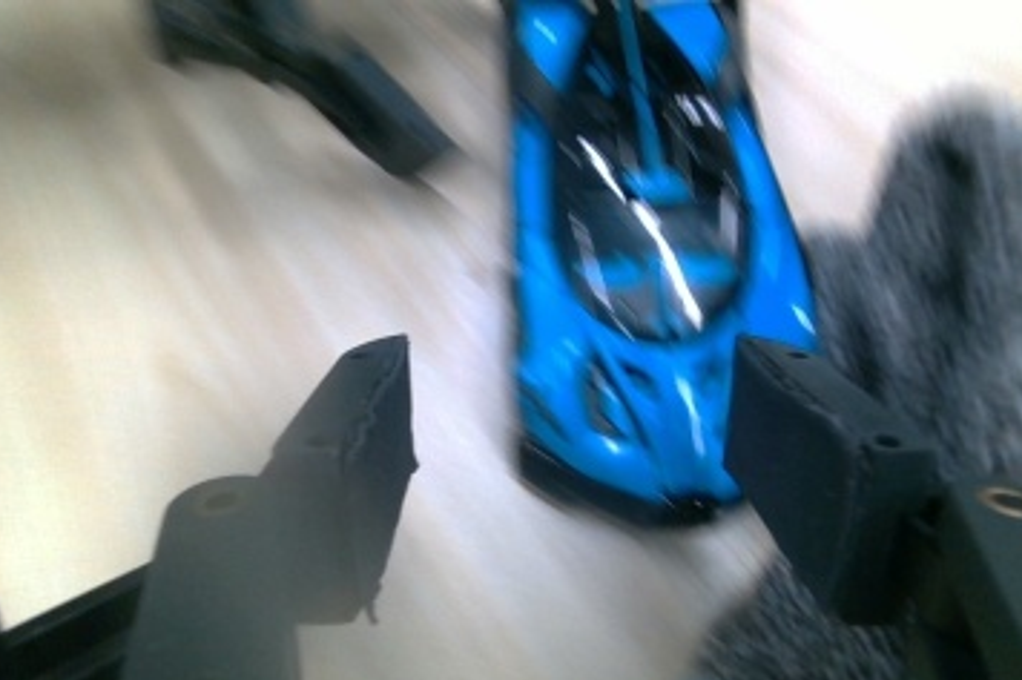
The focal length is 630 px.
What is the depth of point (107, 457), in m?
0.149
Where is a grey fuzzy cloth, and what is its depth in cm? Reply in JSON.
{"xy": [971, 296], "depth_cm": 13.4}
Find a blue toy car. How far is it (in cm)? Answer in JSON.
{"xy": [658, 265], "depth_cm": 13.4}
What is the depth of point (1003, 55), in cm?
19.3
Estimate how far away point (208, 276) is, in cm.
17.3
